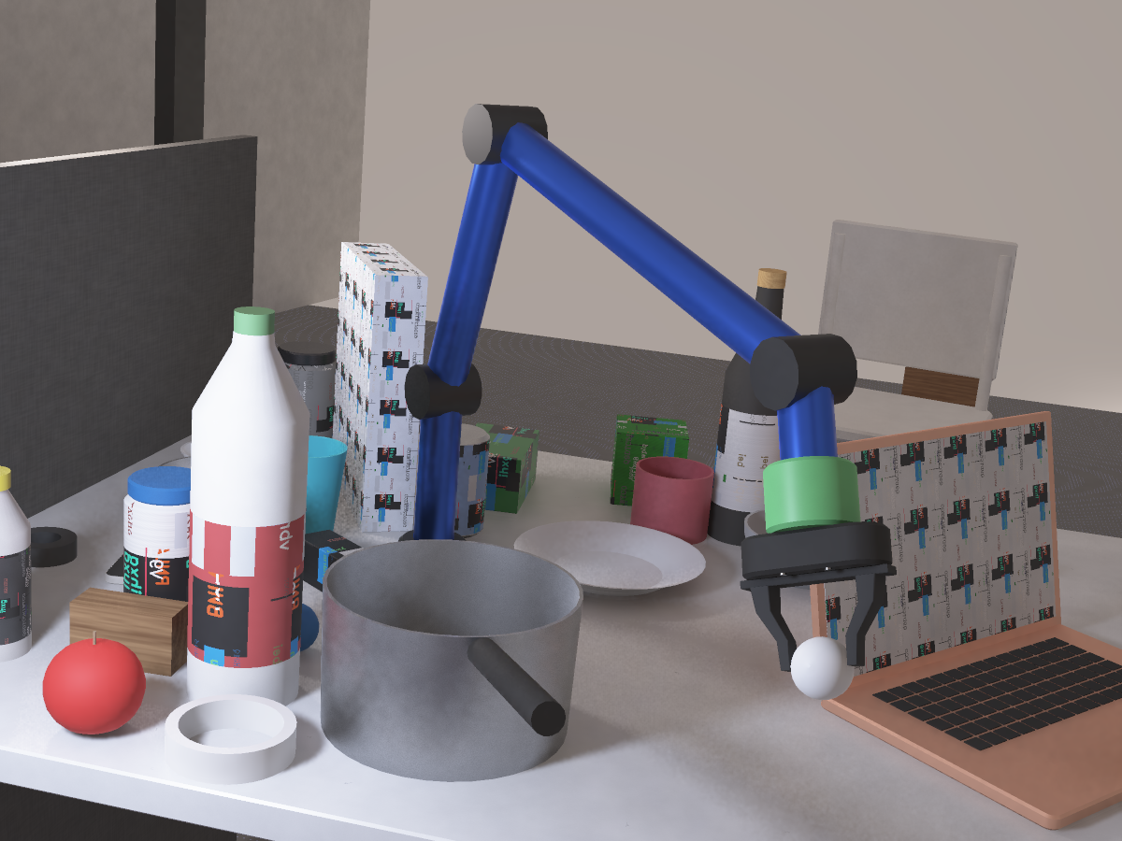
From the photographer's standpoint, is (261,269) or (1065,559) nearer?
(1065,559)

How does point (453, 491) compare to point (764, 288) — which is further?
point (764, 288)

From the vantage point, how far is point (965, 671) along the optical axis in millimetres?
1312

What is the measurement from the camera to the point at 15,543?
1182 millimetres

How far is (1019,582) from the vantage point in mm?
1405

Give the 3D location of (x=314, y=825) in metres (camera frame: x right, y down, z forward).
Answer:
(-0.170, 0.280, 1.019)

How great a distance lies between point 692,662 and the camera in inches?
51.66

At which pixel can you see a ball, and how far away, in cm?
(821, 668), 98.8 cm

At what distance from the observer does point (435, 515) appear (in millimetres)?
1437

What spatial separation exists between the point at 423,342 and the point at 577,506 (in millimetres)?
303

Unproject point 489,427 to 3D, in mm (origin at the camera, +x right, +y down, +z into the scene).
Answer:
(-86, 8, 1770)

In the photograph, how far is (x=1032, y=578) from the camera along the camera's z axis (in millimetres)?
1418

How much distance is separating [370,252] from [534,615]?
1.858ft

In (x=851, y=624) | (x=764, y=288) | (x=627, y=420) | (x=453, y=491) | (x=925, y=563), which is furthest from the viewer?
(x=627, y=420)

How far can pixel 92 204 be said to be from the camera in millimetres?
1556

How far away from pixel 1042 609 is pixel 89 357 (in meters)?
1.020

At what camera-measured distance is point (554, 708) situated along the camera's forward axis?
88.7 centimetres

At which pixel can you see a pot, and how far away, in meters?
(439, 679), 1.049 meters

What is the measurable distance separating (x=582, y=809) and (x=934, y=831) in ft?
0.834
